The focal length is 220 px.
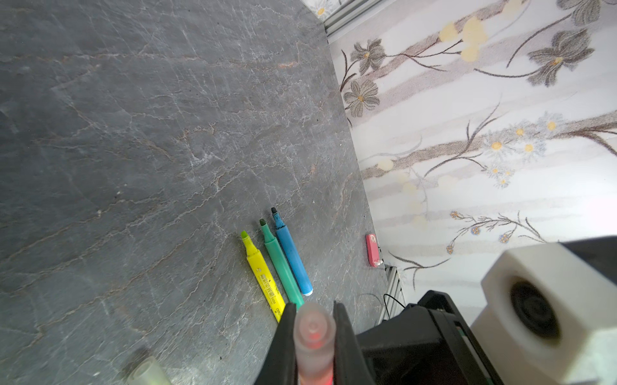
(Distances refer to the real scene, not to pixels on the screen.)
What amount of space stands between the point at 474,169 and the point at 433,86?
0.23 m

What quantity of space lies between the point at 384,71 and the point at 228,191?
1.872 feet

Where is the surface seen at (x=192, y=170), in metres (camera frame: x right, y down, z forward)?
(-0.113, -0.017, 0.197)

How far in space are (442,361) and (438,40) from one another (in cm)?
65.0

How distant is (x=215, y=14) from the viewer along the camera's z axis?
0.26 m

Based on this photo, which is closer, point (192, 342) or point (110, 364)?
point (110, 364)

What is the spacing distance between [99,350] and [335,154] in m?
0.42

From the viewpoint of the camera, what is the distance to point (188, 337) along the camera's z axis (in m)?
0.17

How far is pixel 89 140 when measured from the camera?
0.14 m

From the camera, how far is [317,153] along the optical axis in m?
0.41

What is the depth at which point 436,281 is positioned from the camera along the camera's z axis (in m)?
0.66

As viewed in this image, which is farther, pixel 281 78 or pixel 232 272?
pixel 281 78

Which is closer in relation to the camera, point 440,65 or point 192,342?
point 192,342

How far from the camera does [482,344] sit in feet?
0.40

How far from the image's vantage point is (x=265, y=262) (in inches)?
9.73

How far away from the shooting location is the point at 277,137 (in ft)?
1.02

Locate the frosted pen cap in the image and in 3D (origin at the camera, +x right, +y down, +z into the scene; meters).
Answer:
[313, 328], at (-0.001, 0.046, 0.076)

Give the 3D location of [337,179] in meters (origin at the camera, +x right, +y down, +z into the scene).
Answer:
(0.048, -0.022, 0.464)
